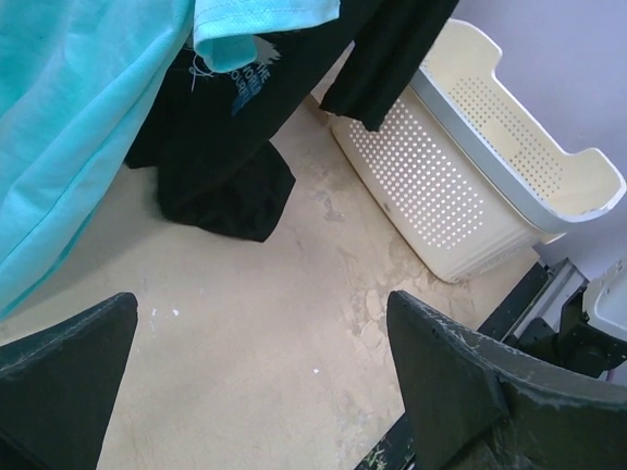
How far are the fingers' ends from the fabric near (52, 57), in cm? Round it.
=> 30 cm
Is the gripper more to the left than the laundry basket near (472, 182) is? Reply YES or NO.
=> YES
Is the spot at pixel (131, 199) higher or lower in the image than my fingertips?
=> higher
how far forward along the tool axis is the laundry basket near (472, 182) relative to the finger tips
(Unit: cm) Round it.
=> 31 cm
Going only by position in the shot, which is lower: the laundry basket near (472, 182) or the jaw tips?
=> the jaw tips
